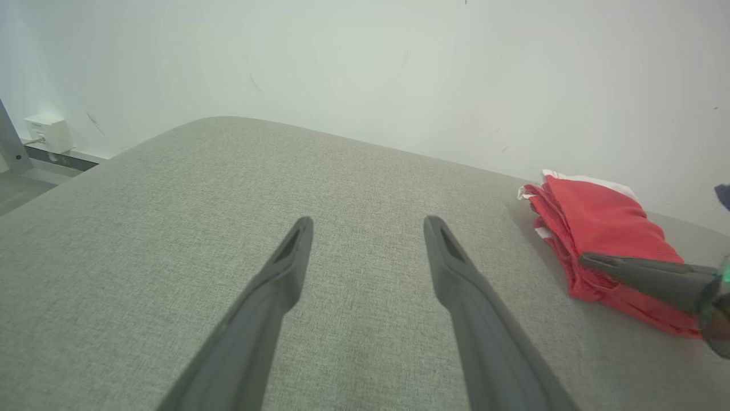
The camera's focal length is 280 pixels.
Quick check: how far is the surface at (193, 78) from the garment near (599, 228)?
31 inches
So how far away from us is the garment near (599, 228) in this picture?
10 inches
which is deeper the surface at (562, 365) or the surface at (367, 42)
The surface at (367, 42)
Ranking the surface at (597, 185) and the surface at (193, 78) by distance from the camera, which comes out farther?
The surface at (193, 78)
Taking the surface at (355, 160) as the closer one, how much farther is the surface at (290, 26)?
6 inches
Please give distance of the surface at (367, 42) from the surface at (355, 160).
12 inches
